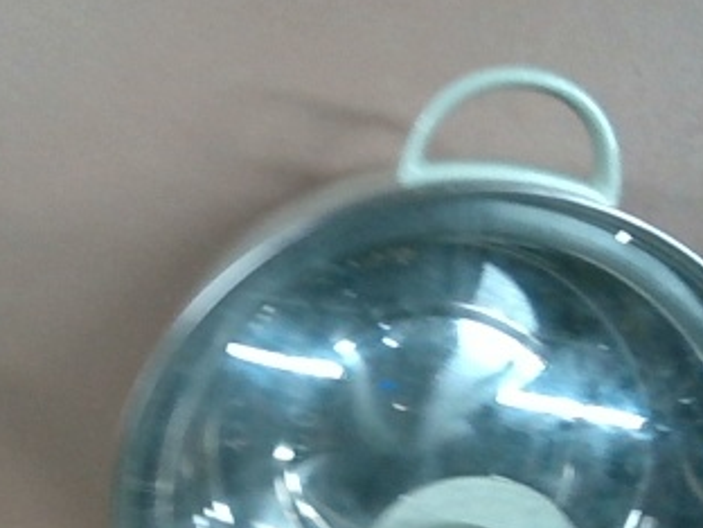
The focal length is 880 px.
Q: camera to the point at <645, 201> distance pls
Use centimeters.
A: 41.5 cm
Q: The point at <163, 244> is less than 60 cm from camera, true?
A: Yep
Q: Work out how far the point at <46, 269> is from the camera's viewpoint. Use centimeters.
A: 40.8 cm
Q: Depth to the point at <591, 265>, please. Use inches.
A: 11.7 in
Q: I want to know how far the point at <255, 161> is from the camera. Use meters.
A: 0.407 m
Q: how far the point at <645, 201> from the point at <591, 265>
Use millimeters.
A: 133 mm
